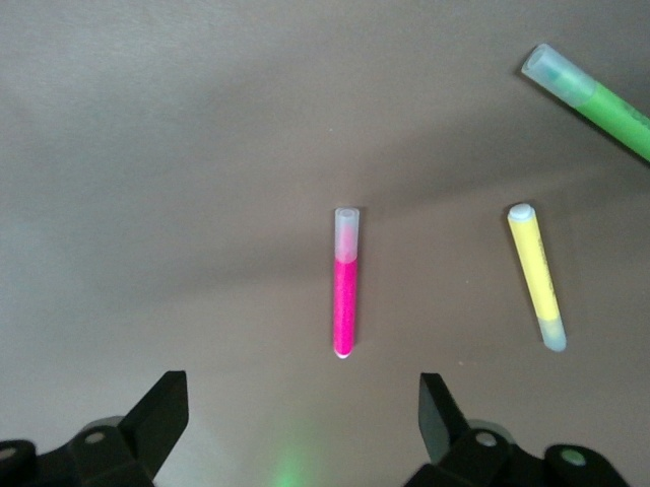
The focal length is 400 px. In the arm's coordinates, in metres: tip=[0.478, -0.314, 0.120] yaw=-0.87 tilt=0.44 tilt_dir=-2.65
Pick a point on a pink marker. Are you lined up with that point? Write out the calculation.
Pink marker: pixel (345, 285)
Going straight down, the gripper lands at: (329, 246)
Offset right in the picture ~ 0.012 m
Offset up in the picture ~ -0.026 m
Picture right, in the arm's axes = (cos(yaw), sin(yaw)) = (cos(-0.87), sin(-0.87)) = (0.645, -0.764)
Picture up, in the arm's axes = (-sin(yaw), cos(yaw)) = (0.764, 0.645)
Move = offset right * picture right + offset up * picture up = 0.012 * (0.645, -0.764) + (-0.026) * (0.764, 0.645) = (-0.012, -0.026) m
Goal = tip + move = (0.478, -0.314) + (-0.012, -0.026) = (0.466, -0.340) m
Length of the move = sqrt((-0.012)**2 + (-0.026)**2) = 0.029 m
Lined up (within 0.02 m)? 0.029 >= 0.02, so no
